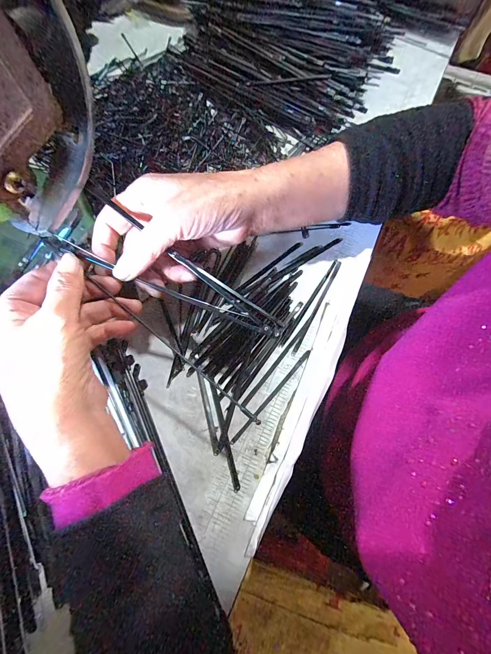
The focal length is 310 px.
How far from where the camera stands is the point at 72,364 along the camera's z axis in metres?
0.170

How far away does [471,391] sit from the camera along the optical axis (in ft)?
0.668

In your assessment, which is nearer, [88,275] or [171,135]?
[88,275]

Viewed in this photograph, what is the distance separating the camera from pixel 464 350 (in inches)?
8.61

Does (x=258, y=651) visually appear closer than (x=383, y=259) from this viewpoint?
Yes

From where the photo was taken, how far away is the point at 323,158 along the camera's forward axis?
237 mm

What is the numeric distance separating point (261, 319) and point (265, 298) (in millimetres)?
20

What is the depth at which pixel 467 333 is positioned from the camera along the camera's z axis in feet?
0.723

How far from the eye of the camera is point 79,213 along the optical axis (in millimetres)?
278

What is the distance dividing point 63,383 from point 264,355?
0.509ft

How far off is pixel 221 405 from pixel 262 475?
0.207 feet

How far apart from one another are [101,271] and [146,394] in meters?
0.106

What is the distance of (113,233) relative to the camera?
22.6 centimetres

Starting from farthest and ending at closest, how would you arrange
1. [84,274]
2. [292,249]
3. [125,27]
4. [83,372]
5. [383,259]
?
1. [383,259]
2. [125,27]
3. [292,249]
4. [84,274]
5. [83,372]

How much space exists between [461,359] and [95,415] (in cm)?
24.7

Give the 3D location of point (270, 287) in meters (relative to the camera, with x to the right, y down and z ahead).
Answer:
(0.023, -0.037, 0.283)

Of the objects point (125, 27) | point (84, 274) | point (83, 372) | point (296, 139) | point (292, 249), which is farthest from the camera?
point (125, 27)

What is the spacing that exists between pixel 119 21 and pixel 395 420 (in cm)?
55.5

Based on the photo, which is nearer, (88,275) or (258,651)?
(88,275)

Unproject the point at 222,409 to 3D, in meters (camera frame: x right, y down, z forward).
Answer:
(-0.019, 0.070, 0.257)

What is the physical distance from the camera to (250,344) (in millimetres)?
271

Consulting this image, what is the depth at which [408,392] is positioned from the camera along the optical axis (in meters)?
0.244

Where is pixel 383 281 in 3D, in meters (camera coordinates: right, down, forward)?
(0.318, -0.104, 0.702)
